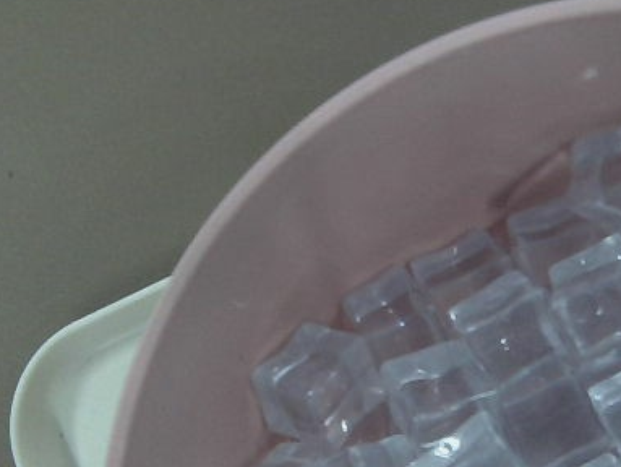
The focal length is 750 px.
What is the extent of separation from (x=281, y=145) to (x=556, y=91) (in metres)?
0.06

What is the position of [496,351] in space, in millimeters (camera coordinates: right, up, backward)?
(45, -28, -177)

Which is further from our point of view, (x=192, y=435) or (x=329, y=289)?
(x=329, y=289)

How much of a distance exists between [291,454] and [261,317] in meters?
0.03

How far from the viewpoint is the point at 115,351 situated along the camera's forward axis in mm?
251

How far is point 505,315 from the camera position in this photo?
18.0 cm

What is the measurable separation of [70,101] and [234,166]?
62mm

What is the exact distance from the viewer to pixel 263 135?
0.25 meters

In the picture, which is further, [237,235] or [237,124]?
[237,124]

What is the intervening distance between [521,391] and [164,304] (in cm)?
8.4

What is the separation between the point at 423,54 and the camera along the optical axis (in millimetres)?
138

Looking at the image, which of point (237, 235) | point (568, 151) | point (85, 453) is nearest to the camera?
point (237, 235)

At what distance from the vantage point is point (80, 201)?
0.865ft

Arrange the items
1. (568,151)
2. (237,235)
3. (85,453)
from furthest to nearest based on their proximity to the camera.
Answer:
1. (85,453)
2. (568,151)
3. (237,235)

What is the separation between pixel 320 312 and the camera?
7.26 inches

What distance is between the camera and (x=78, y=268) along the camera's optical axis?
261 mm

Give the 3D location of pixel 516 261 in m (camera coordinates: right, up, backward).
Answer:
(0.052, -0.007, -0.187)

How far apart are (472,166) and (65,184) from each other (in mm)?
149

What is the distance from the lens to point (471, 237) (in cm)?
19.4

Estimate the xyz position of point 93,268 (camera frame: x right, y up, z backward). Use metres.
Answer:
(-0.072, -0.012, -0.259)

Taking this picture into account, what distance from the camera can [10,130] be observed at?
27.2cm

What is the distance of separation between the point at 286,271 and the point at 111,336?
0.11 metres

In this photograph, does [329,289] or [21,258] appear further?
[21,258]
